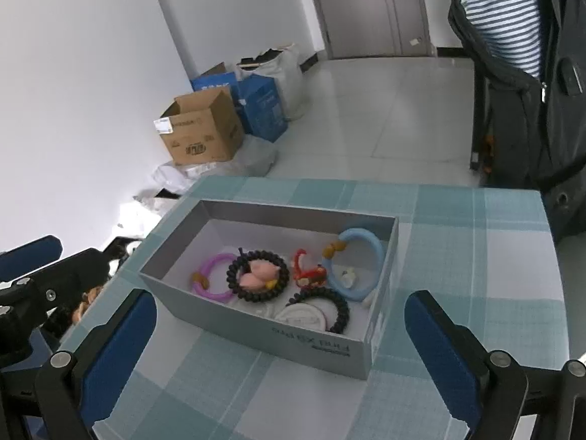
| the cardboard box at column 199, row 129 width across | 300 mm |
